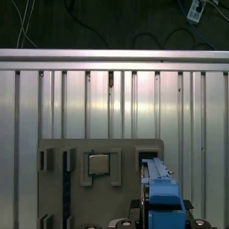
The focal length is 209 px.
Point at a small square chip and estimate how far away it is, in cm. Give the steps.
Location: (100, 164)
Opposite edges: (88, 164), (109, 164)
Span in the image = 109 - 88 = 21 px
Real span ≈ 3.3 cm
Distance = focal length · real span / span in the image = 209 · 3.3 / 21 = 32.8 cm
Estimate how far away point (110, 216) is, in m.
0.34
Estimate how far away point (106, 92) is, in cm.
35.7
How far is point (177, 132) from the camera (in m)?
0.36
